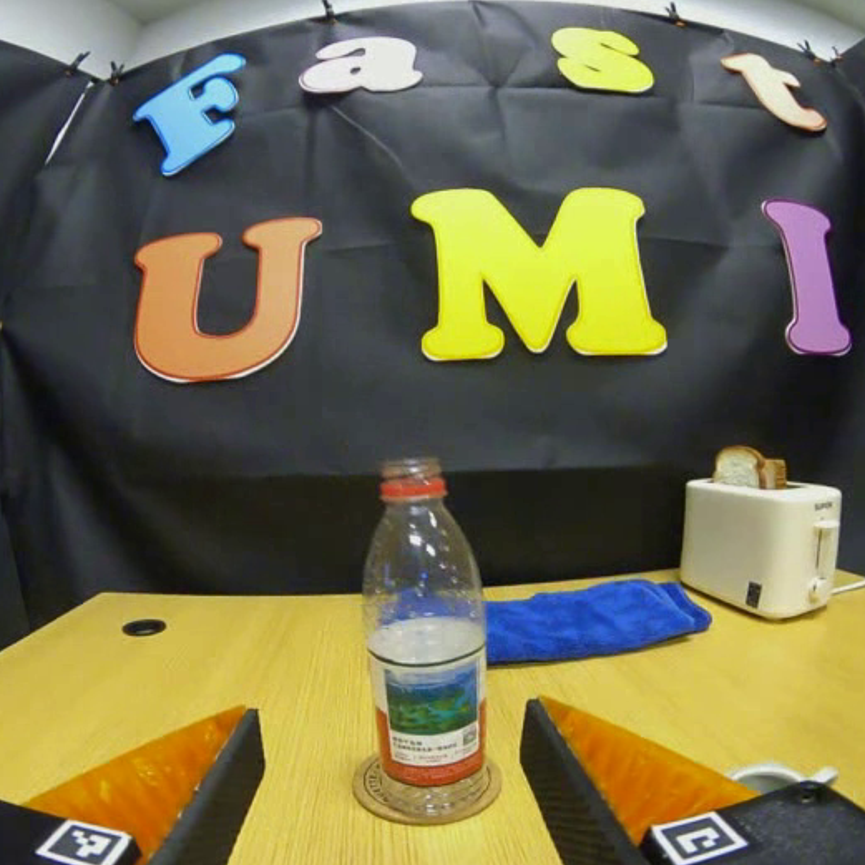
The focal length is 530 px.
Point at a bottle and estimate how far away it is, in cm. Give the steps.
Location: (427, 661)
Edges: (366, 643), (486, 633)
Size in pixels = sqrt((486 - 366)^2 + (643 - 633)^2) = 120 px
Real size ≈ 5.8 cm
Distance from the camera = focal length * real size / size in pixels = 530 * 5.8 / 120 = 25.6 cm
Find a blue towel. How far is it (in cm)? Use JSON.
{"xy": [605, 620], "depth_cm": 47.2}
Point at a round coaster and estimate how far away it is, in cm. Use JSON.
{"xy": [369, 777], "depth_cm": 28.0}
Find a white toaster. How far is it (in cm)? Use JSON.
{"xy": [759, 532], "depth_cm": 46.7}
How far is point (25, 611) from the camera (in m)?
0.665
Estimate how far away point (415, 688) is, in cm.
23.6
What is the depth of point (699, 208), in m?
0.591
